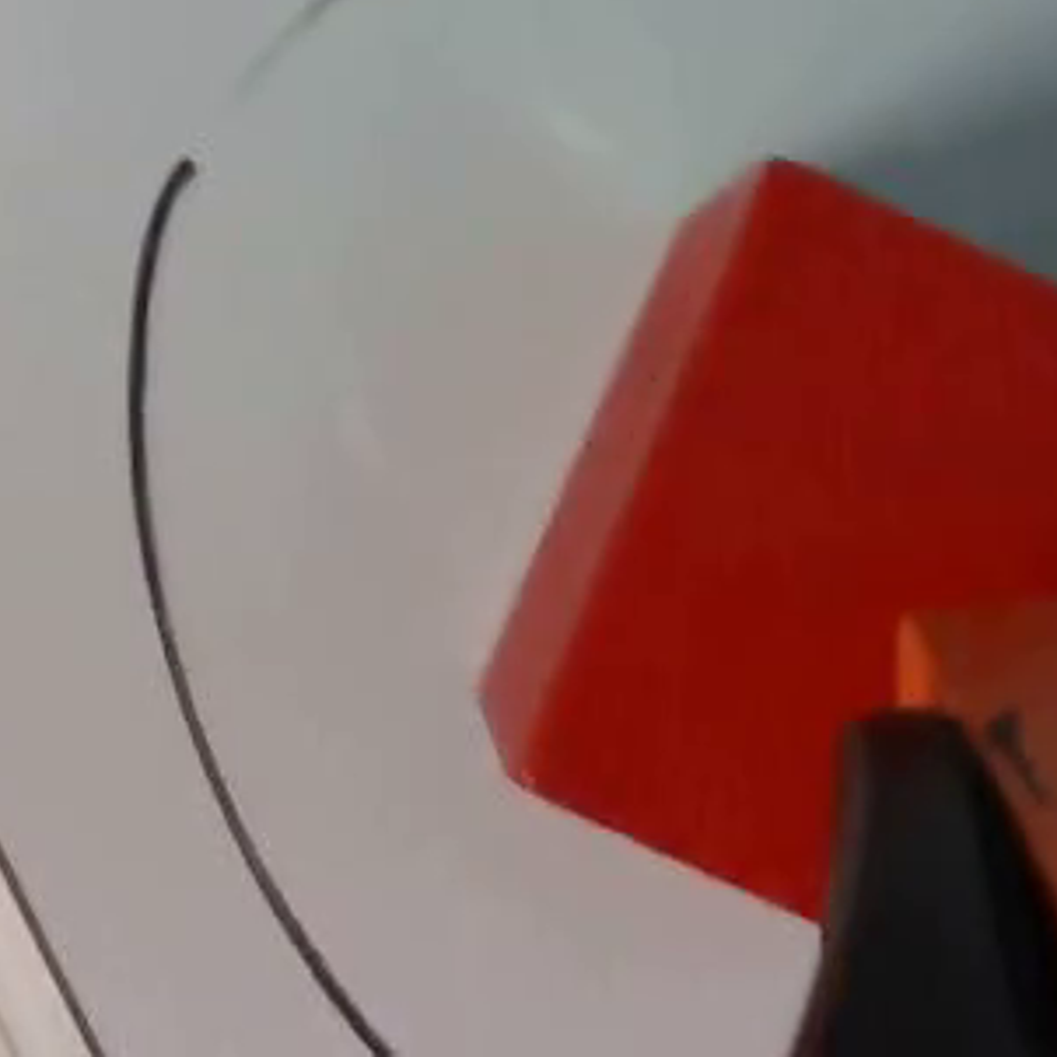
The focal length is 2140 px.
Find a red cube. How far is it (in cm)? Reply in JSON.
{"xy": [862, 425], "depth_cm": 16.1}
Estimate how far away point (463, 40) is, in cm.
21.4
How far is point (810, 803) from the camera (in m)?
0.158
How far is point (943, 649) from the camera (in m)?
0.134
